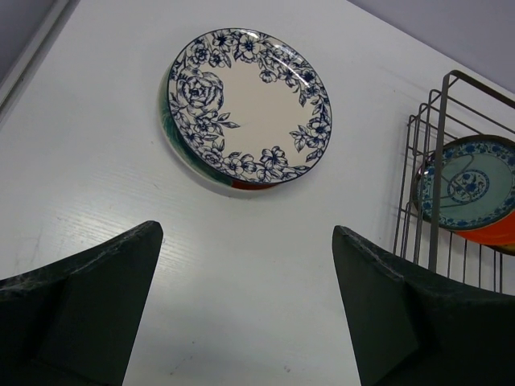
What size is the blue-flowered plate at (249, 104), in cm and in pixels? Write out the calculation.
Actual span ≈ 21.3 cm
Edge pixels: (188, 45), (311, 167)
Span in the image = √((311 − 188)² + (167 − 45)²) = 173 px
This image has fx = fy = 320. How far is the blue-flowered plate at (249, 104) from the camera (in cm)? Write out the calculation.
Distance = focal length × actual span / span in the image = 320 × 21.3 / 173 = 39.4 cm
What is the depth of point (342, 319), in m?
0.415
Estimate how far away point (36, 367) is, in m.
0.072
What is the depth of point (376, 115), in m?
0.520
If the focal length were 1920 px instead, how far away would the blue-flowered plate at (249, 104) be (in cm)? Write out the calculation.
Distance = focal length × actual span / span in the image = 1920 × 21.3 / 173 = 236.4 cm
